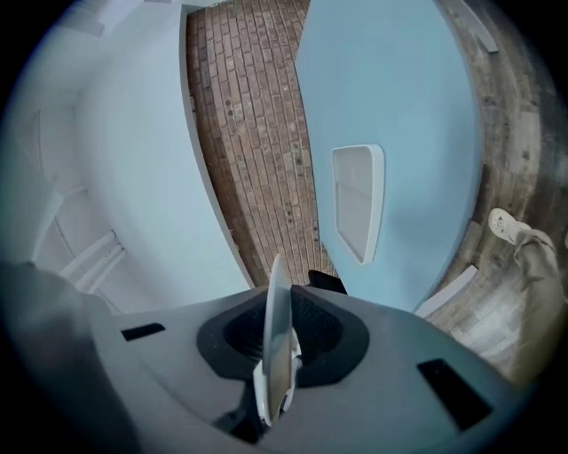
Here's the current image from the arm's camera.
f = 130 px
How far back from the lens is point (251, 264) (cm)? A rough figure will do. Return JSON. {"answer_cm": 124}
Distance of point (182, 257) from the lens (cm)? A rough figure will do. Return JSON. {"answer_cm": 100}
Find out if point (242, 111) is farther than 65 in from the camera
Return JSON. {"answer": false}
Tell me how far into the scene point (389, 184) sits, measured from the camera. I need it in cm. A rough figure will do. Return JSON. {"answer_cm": 23}
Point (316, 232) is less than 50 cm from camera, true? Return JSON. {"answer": false}
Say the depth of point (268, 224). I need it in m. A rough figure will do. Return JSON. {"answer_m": 1.05}
